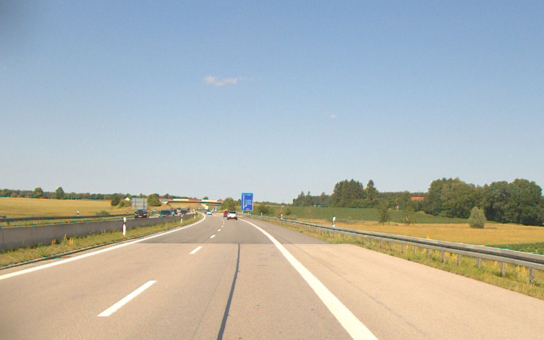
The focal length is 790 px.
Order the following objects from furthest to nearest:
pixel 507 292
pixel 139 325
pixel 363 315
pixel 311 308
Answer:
pixel 507 292 → pixel 311 308 → pixel 363 315 → pixel 139 325

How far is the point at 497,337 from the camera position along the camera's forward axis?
32.5 feet

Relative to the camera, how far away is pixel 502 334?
10.2 meters

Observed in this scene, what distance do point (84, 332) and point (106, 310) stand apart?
214 cm

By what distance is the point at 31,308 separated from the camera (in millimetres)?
12696

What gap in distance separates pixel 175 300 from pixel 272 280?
14.5 feet

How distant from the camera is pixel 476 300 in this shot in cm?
1420

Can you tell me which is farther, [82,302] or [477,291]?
[477,291]

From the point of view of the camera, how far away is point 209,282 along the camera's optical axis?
17685 mm

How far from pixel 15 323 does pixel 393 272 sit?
1218cm

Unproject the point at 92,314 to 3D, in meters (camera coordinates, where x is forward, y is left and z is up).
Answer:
(12.07, 2.77, -2.12)

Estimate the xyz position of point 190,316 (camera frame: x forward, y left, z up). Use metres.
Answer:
(11.89, 1.24, -2.13)

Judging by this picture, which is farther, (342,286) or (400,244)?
(400,244)

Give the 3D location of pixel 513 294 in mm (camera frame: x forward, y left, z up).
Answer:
(15205, -4697, -2313)

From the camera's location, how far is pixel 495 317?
11.9 meters

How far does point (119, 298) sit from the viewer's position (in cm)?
1419

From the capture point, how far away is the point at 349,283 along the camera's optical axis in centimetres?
1764

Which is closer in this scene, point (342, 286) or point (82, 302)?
point (82, 302)

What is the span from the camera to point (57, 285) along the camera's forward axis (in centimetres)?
1675

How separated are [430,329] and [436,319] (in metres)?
1.09

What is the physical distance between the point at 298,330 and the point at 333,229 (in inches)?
1492

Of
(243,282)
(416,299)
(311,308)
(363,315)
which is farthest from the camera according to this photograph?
(243,282)

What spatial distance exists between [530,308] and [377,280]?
18.6ft
